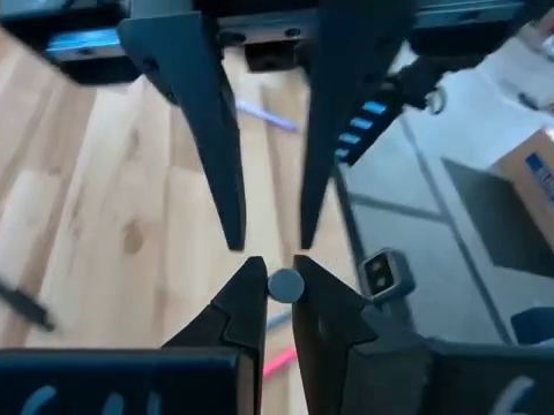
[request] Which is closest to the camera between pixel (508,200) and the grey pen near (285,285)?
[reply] the grey pen near (285,285)
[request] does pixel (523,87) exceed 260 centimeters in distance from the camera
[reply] yep
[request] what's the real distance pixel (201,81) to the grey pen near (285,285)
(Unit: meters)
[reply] 0.070 meters
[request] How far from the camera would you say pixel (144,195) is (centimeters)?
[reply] 37.2 centimeters
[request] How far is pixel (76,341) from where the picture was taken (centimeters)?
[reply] 26.8 centimeters
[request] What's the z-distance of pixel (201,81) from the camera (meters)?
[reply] 0.118 meters
